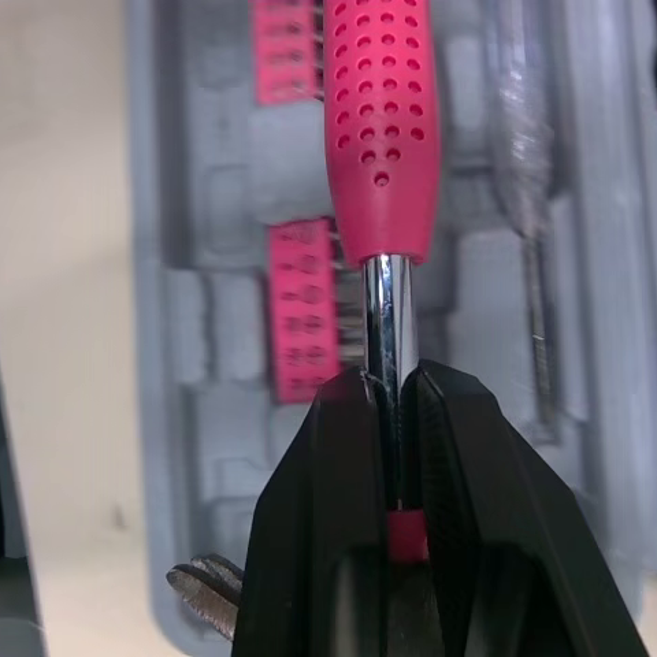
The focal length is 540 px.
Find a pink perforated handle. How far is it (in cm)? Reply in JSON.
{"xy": [379, 67], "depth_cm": 9.9}
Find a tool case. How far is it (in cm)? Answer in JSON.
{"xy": [230, 192], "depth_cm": 15.4}
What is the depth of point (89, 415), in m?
0.169
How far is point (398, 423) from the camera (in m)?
0.090
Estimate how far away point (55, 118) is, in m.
0.171
